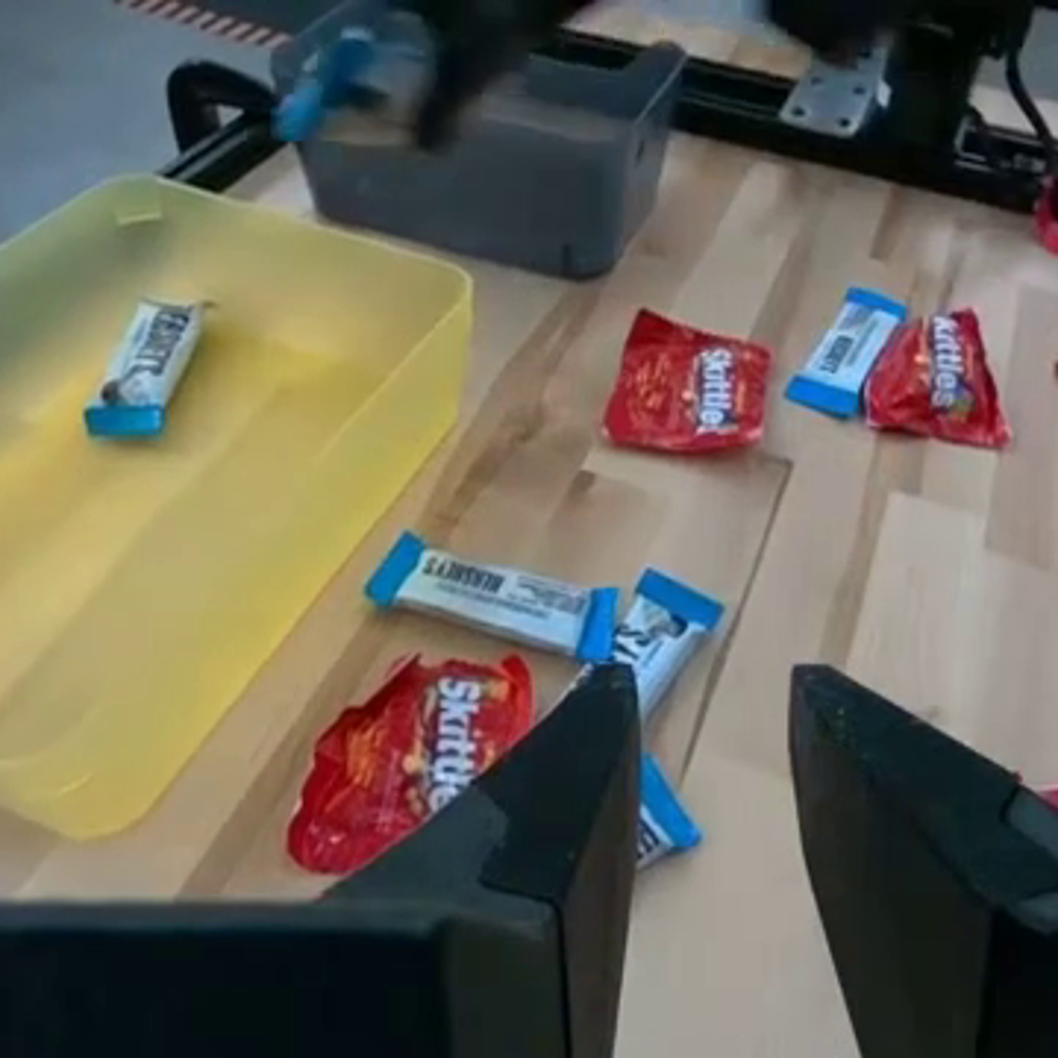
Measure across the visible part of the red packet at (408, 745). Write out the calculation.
Physical span ~ 9.6 cm
Edge pixels: (288, 853), (510, 655)
Span in the image = sqrt((510 - 288)**2 + (853 - 655)**2) = 297 px
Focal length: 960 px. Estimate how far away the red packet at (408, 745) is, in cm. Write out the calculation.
Depth = focal length * physical span / span in the image = 960 * 9.6 / 297 = 31.0 cm
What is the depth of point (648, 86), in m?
0.539
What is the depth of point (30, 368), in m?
0.420
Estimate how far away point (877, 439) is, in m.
0.445
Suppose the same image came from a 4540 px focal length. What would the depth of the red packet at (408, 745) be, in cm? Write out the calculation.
Depth = focal length * physical span / span in the image = 4540 * 9.6 / 297 = 146.7 cm
